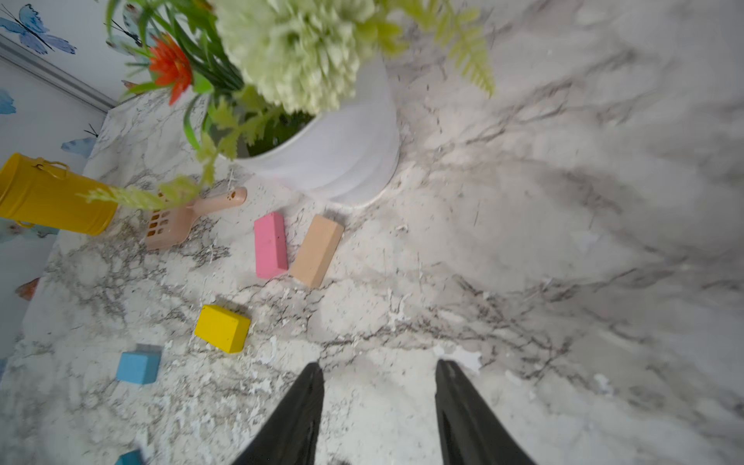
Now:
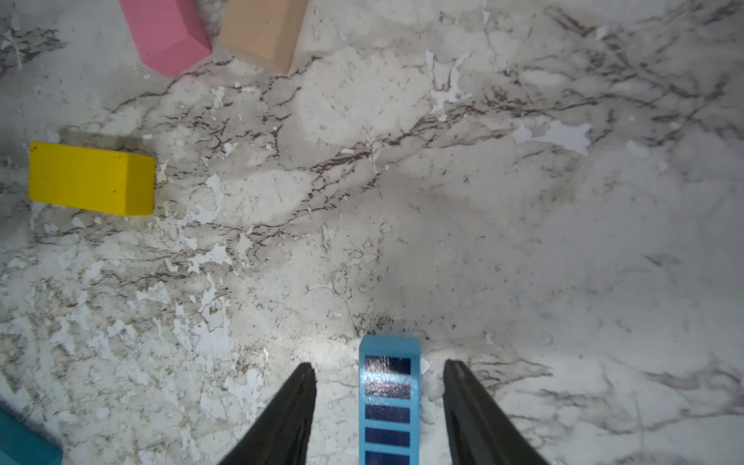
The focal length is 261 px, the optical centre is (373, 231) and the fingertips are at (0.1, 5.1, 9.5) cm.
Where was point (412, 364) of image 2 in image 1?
out of view
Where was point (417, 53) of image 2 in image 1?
[383, 288]
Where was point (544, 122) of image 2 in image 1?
[452, 345]
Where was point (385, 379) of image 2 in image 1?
out of view
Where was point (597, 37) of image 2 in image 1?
[483, 297]
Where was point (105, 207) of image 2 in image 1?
[221, 346]
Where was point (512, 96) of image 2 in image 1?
[433, 324]
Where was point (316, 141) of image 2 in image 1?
[326, 328]
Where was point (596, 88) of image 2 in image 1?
[484, 329]
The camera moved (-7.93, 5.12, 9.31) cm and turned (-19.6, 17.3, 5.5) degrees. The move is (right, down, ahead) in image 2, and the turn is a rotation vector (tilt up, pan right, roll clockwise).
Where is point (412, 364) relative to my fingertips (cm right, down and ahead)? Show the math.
Same point in image 1: out of view, so can't triangulate
Depth: about 11.3 cm
Right of the camera: about 1.7 cm
Down from the camera: about 5.4 cm
From the fingertips = (right, down, depth) - fingertips = (1.7, 5.4, 11.3) - (0.1, 5.1, 9.5) = (1.6, 0.3, 1.8) cm
Is that point where the fingertips would close? maybe
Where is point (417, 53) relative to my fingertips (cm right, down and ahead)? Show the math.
Same point in image 1: (383, 288)
Lens distortion: small, but non-square pixels can throw off triangulation
Depth: about 12.5 cm
Right of the camera: about 2.1 cm
Down from the camera: about -7.9 cm
From the fingertips = (right, down, depth) - fingertips = (2.1, -7.9, 12.5) - (0.1, 5.1, 9.5) = (2.0, -13.0, 3.0) cm
Is that point where the fingertips would close? no
